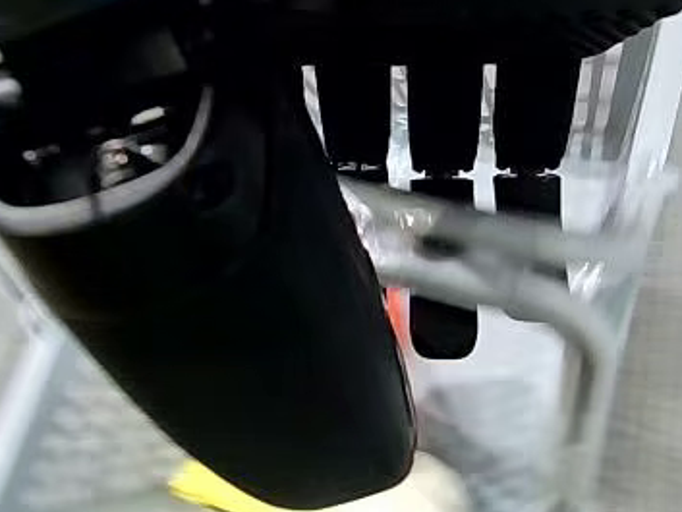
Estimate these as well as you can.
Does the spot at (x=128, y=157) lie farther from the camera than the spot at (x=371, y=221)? no
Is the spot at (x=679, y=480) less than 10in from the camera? no
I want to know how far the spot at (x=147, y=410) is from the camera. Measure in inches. 2.8in
